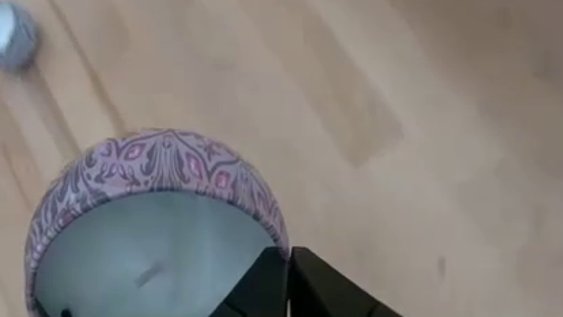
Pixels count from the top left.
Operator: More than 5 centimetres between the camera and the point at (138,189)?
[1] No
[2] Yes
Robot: 2
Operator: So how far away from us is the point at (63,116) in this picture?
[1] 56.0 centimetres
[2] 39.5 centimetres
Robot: 2
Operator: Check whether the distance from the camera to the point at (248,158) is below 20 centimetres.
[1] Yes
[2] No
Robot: 2
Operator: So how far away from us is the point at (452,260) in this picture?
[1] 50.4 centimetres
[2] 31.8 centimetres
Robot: 2
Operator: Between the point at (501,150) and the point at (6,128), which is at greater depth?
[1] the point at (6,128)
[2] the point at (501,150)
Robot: 1
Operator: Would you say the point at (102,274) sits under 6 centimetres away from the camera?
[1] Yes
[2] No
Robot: 2
